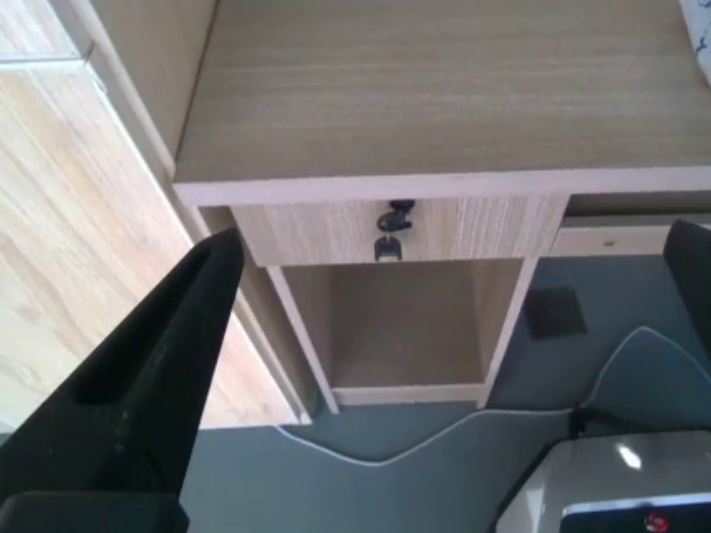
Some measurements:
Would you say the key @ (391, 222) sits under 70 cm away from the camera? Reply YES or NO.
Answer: YES.
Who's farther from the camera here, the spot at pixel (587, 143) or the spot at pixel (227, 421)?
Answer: spot at pixel (227, 421)
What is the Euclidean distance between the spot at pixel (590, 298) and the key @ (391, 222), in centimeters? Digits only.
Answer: 83.1
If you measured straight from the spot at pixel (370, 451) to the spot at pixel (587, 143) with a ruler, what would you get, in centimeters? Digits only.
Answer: 74.8
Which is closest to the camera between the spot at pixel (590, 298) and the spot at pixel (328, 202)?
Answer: spot at pixel (328, 202)
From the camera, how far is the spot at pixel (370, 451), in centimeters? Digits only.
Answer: 101.3
